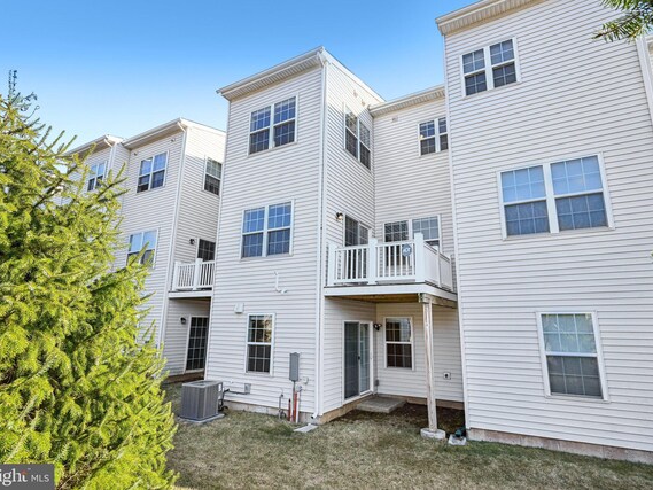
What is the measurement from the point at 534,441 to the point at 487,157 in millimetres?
5747

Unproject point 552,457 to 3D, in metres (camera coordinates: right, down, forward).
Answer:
(3.84, 3.60, 5.70)

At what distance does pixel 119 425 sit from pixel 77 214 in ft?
5.98

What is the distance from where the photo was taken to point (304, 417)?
8.02 metres

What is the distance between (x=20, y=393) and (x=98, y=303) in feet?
2.62

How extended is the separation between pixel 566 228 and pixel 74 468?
26.0 feet

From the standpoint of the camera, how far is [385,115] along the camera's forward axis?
11.7 meters

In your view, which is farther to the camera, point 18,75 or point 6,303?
point 18,75

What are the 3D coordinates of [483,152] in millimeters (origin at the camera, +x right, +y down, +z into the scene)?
(3564, -2104, 7668)

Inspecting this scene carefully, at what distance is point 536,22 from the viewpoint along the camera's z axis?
7.57 m

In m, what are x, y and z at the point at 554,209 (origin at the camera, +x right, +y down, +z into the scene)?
(4.58, -0.71, 6.73)

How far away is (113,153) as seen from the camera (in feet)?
49.3

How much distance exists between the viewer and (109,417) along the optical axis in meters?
2.90

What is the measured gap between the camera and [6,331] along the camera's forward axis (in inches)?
94.0

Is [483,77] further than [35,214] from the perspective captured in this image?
Yes

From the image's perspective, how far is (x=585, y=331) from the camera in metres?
6.09

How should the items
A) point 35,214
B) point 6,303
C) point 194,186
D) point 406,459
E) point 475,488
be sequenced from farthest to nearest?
1. point 194,186
2. point 406,459
3. point 475,488
4. point 35,214
5. point 6,303

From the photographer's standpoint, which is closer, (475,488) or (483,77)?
(475,488)

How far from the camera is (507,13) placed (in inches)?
310

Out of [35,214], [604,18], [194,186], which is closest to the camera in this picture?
[35,214]

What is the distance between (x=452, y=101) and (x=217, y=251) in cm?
775

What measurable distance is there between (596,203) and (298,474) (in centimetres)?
716

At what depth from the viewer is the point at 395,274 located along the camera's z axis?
7.65 metres
